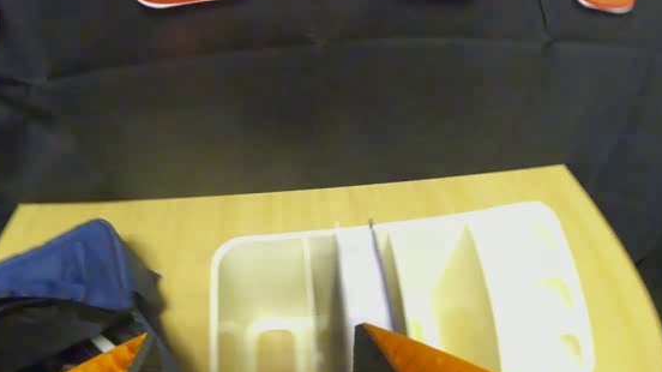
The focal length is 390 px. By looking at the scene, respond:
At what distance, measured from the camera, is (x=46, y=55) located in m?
0.307

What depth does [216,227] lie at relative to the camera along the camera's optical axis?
0.559 meters

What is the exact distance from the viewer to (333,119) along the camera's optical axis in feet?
1.580

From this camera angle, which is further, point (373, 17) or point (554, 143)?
point (554, 143)

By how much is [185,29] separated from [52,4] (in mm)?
144

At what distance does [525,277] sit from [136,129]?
1.568 feet

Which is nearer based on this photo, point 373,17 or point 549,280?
point 549,280

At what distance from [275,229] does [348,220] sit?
0.112 m

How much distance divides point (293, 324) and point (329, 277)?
0.106m

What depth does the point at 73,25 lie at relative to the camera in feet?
0.951

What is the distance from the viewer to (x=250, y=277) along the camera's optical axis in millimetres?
368

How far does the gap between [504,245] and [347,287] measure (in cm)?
17.9

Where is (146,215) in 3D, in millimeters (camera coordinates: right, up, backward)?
(-293, -56, -566)

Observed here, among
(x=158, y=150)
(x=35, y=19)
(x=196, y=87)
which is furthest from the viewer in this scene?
(x=158, y=150)

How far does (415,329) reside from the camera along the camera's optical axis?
44.0cm

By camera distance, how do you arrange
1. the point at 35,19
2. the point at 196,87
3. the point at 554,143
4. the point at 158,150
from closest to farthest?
1. the point at 35,19
2. the point at 196,87
3. the point at 158,150
4. the point at 554,143

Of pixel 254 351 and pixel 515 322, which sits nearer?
pixel 515 322

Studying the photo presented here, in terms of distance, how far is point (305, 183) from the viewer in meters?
0.603

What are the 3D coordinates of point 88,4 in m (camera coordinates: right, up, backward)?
(-0.222, 0.202, -0.277)

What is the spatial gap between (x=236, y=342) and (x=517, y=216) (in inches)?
12.90

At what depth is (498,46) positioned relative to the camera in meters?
0.422

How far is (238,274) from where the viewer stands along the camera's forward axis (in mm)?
354

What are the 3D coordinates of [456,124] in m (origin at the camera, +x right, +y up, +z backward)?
(0.184, 0.097, -0.530)
